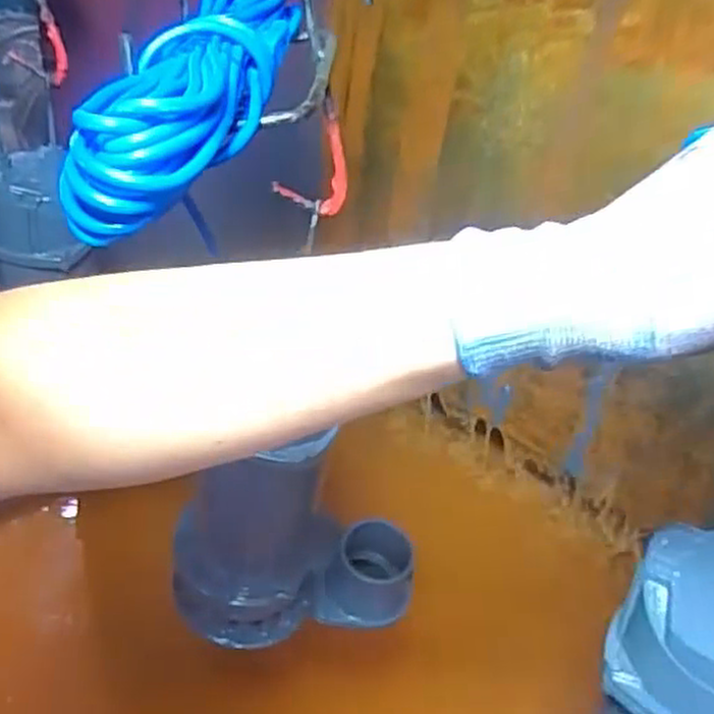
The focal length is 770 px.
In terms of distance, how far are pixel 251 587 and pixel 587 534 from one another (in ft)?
3.274

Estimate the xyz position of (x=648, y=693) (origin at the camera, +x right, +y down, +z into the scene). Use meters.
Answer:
(0.162, 0.197, 0.467)

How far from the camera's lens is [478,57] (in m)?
1.288

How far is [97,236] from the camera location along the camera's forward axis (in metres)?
0.377

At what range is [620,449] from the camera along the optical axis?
143.3 centimetres

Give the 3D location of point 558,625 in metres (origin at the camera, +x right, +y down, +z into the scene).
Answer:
(0.337, 0.481, 1.405)

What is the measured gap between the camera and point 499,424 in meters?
1.612

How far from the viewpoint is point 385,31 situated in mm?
1321

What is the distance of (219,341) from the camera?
34.8 cm

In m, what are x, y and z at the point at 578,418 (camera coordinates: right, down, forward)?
(0.372, 0.117, 1.442)

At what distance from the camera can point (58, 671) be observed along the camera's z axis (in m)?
1.264

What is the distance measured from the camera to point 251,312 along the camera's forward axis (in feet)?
1.142

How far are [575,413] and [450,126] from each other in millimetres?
546

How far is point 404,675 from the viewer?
4.381 ft

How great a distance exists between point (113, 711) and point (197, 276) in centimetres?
113.6
